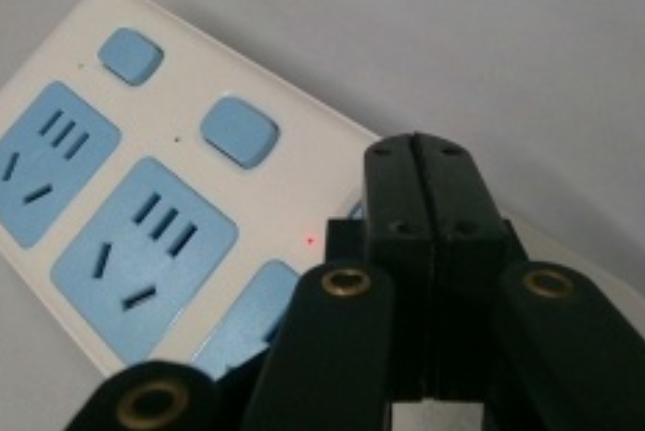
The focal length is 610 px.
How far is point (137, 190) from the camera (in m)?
0.132
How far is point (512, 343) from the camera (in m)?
0.064
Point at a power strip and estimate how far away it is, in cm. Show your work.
Location: (157, 173)
Edges: (58, 321), (237, 53)
Apparent span = sqrt((237 - 58)**2 + (321 - 53)**2) = 322 px
True span ~ 6.9 cm
Distance from the camera = focal length * true span / apparent span = 610 * 6.9 / 322 = 13.1 cm
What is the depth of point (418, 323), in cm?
7.6
